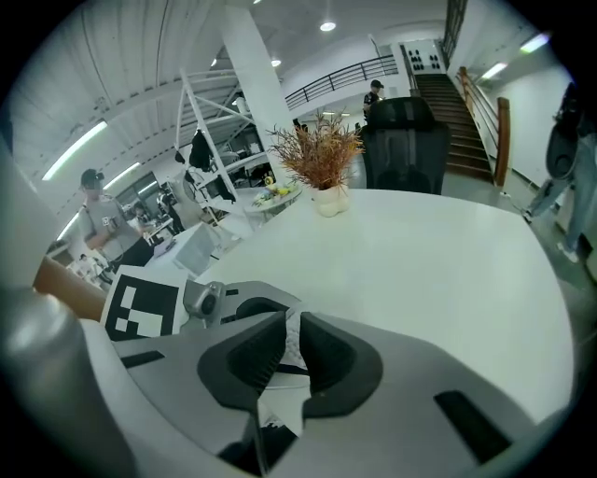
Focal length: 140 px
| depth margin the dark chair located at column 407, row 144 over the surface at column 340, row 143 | 11 in. |
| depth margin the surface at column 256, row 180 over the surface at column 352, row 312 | 124 in. |
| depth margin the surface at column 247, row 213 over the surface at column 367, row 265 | 37 in. |
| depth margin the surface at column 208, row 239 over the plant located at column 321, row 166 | 40 in. |
